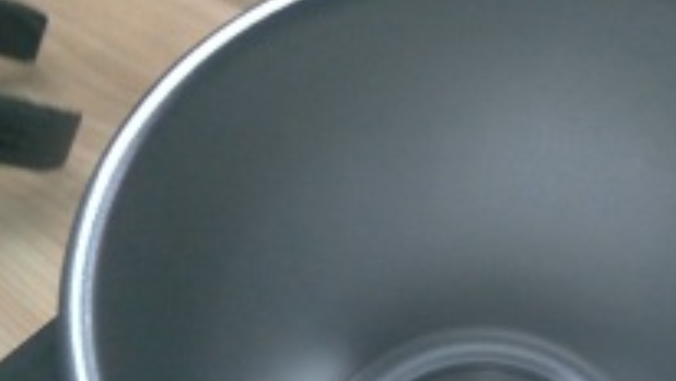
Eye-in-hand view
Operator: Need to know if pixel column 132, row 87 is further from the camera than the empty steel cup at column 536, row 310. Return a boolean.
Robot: true
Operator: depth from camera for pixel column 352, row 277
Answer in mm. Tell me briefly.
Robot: Pixel column 352, row 277 has a depth from the camera of 104mm.
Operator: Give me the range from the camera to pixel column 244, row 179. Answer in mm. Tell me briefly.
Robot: In this image, the depth of pixel column 244, row 179 is roughly 90mm.
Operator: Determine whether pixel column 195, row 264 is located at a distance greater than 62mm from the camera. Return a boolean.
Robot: true
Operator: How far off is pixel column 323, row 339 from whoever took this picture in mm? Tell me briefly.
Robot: From the viewpoint of this photo, pixel column 323, row 339 is 105mm away.
